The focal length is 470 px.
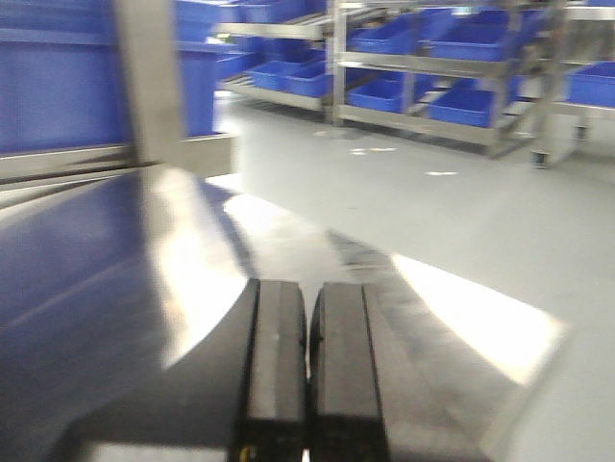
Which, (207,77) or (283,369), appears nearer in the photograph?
(283,369)

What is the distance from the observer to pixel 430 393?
3.06 inches

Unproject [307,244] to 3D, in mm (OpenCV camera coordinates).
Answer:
(11, 36, 481)

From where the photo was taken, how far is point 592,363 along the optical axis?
127.1cm

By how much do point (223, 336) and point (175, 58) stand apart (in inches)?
26.36

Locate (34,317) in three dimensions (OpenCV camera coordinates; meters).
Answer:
(-0.196, 0.081, 0.359)

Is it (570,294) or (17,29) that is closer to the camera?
(17,29)

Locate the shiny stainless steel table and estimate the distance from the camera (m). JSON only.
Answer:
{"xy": [145, 290], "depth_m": 0.397}

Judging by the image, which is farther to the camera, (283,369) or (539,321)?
(539,321)

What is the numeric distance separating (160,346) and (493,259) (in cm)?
166.0

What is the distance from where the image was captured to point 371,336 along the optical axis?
0.303 ft

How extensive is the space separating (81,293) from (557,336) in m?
0.372

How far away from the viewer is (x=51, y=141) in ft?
2.196

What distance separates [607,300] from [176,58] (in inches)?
58.23

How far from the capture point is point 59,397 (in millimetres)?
285

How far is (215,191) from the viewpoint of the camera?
0.616m

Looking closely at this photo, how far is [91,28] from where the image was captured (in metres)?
0.669

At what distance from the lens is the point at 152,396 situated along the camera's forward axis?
0.233 ft
